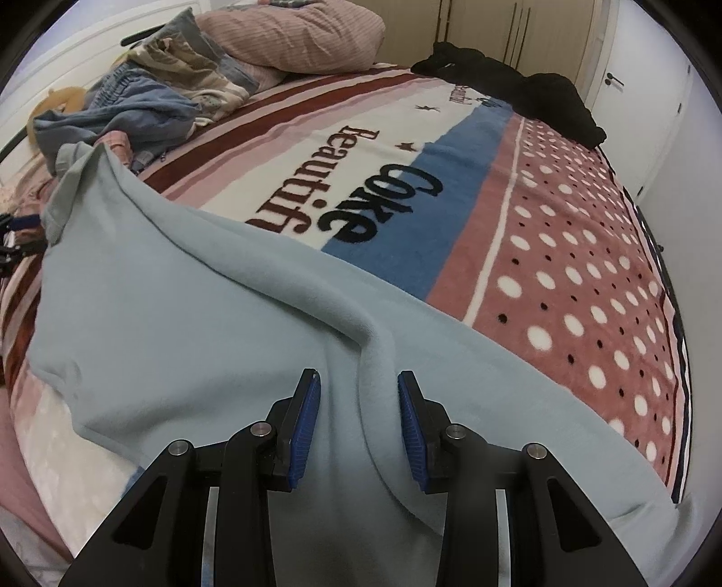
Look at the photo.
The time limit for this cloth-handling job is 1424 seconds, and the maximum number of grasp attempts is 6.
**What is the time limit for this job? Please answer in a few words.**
1424 seconds

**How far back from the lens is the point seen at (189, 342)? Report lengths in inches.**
5.3

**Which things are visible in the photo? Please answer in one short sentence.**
The photo shows a bed with a patterned blanket, a light blue-grey cloth, a pink pillow, a pile of clothes, a black fabric item, a white door, cabinet doors and black gripper fingers.

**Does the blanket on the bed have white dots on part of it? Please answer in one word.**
Yes

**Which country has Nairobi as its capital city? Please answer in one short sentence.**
Nairobi is the capital city of Kenya.

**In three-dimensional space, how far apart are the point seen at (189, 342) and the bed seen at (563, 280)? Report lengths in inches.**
10.7

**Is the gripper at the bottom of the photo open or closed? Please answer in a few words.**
It is open.

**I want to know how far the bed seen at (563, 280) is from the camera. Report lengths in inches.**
7.1

